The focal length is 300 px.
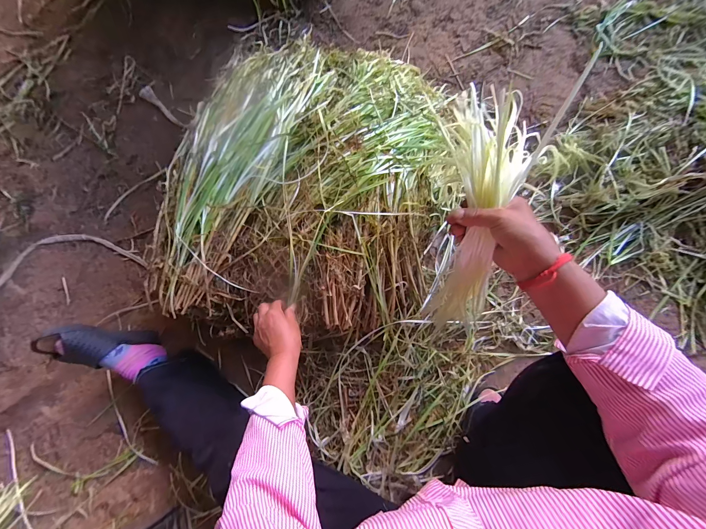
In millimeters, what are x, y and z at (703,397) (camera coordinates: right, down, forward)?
(303, 115, 256)

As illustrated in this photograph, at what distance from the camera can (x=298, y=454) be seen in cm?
36.8

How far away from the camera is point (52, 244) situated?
84.5 centimetres

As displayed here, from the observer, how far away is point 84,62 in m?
0.96

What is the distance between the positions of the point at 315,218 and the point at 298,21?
75.5 cm

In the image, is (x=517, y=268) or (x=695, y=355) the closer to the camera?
(x=517, y=268)

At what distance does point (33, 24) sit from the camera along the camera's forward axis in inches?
40.34

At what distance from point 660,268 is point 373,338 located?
0.64m

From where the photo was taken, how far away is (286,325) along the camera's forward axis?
0.50 metres

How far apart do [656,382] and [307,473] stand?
37.0 cm

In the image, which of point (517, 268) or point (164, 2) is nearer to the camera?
point (517, 268)

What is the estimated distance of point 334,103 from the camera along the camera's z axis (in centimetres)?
60.3

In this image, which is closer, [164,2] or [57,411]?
[57,411]

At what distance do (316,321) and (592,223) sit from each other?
685mm

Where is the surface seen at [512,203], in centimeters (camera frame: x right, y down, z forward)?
(18.5, -7.2, 34.5)

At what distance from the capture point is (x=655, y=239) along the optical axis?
637mm

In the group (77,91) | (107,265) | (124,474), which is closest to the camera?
(124,474)

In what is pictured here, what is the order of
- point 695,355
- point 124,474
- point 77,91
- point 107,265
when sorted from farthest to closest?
1. point 77,91
2. point 107,265
3. point 124,474
4. point 695,355

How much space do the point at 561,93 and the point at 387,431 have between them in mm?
947

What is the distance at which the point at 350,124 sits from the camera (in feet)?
1.93

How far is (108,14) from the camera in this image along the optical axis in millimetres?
986

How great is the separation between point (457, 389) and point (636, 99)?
0.83 metres

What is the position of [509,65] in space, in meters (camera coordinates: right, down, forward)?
(0.432, -0.551, 0.818)
